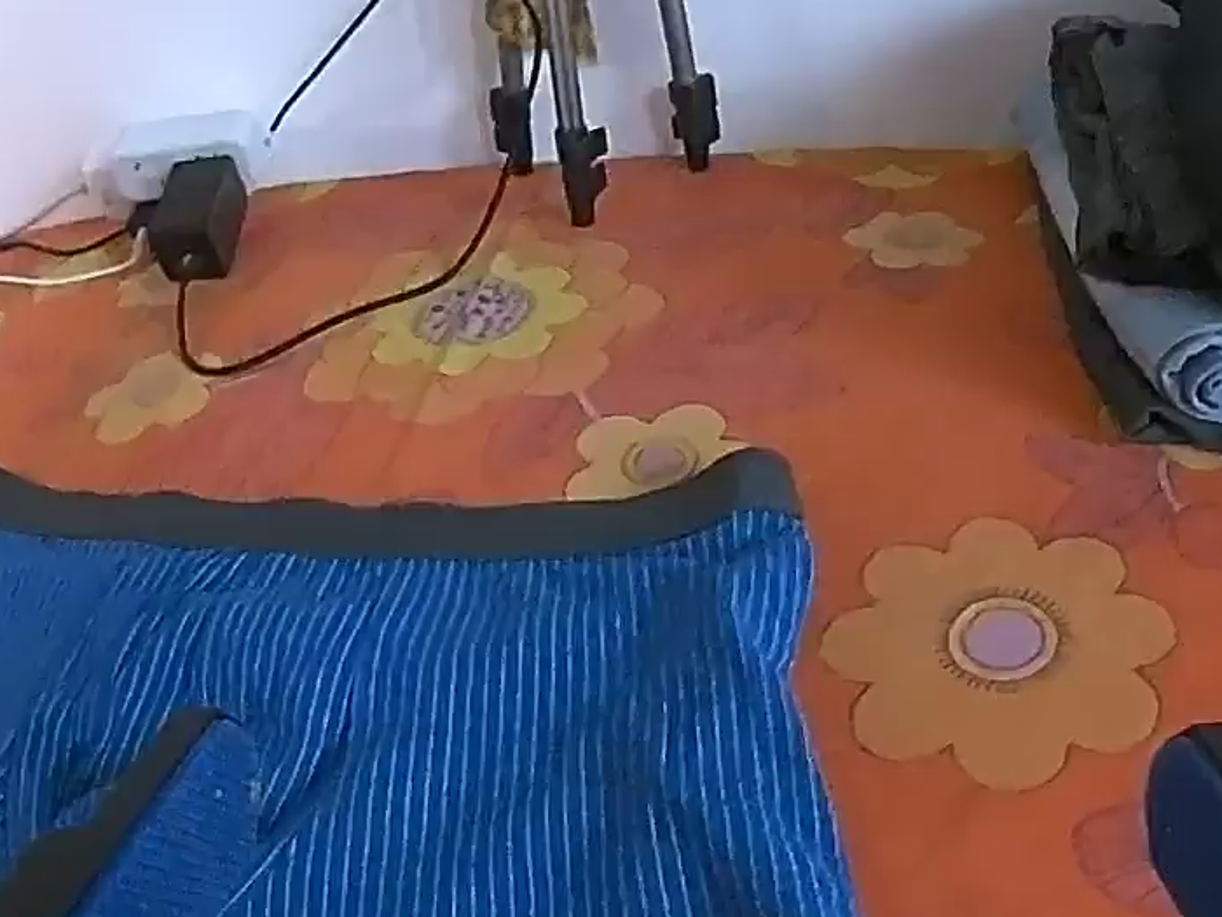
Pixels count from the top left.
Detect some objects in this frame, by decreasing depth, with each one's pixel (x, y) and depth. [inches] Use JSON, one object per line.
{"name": "white power strip", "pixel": [137, 165], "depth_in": 21.7}
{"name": "black power adapter", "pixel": [194, 227], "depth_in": 20.3}

